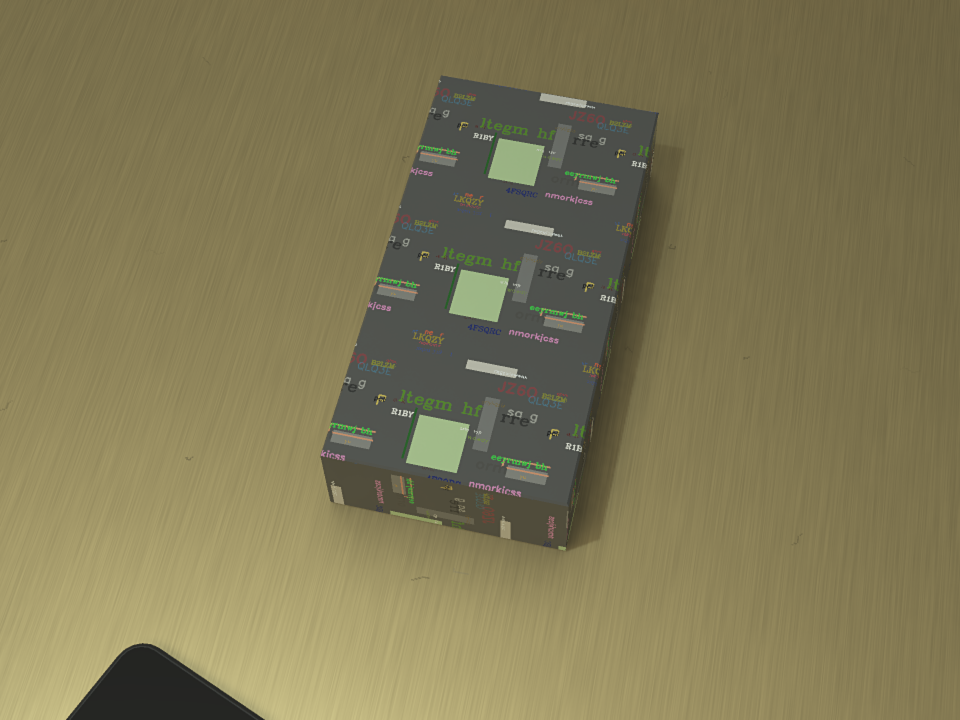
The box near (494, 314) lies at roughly 23.7 in from the camera.
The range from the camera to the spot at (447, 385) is 23.2 in.
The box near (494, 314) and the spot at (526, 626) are 4.5 in apart.
